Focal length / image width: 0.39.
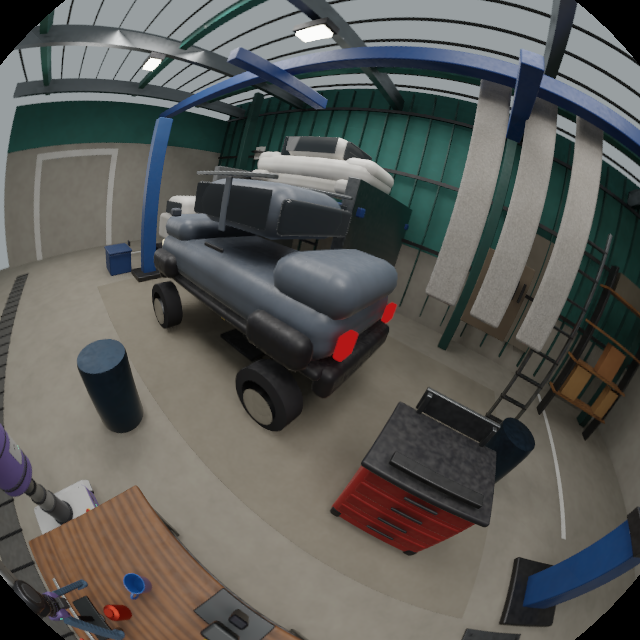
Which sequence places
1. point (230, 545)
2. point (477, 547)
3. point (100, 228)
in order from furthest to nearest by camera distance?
point (100, 228) > point (477, 547) > point (230, 545)

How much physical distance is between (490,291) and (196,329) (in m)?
3.779

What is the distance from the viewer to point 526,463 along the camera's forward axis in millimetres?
2135

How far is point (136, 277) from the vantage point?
412.3 cm

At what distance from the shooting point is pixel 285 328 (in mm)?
1786

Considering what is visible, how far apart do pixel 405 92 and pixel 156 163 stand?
5.851 meters

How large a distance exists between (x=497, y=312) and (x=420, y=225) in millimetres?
3552

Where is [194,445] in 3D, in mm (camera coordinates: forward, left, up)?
(1794, 1112, -1112)

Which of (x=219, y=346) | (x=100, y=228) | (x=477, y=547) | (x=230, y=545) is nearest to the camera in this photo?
(x=230, y=545)

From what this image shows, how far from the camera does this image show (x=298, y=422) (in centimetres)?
236.9

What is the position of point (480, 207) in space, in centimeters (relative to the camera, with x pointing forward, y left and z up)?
(189.7, -158.4, 111.0)

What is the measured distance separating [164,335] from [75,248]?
630.6 cm

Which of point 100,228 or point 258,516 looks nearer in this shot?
point 258,516

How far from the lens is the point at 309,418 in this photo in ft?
8.041

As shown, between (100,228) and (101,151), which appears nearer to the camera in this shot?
(101,151)

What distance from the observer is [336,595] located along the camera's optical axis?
3.014 ft

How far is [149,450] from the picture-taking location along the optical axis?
157.3 cm

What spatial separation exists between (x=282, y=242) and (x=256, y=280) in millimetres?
4978

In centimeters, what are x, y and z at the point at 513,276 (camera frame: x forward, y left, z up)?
(189.1, -191.7, 43.1)

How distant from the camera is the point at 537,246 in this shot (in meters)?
3.463

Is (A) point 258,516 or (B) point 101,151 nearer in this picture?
(A) point 258,516

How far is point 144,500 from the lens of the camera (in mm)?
700

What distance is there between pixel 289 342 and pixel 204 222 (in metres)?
2.177
